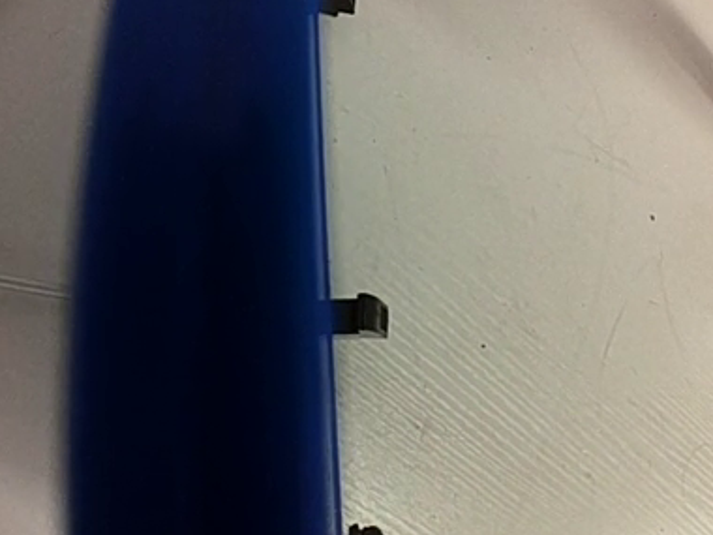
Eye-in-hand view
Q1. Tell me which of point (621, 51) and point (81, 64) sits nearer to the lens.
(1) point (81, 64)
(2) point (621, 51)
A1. 1

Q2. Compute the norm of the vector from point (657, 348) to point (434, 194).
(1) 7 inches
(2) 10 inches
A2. 1

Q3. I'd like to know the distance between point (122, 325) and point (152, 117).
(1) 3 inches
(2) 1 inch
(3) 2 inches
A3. 1

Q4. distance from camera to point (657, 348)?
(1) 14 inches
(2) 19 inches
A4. 1

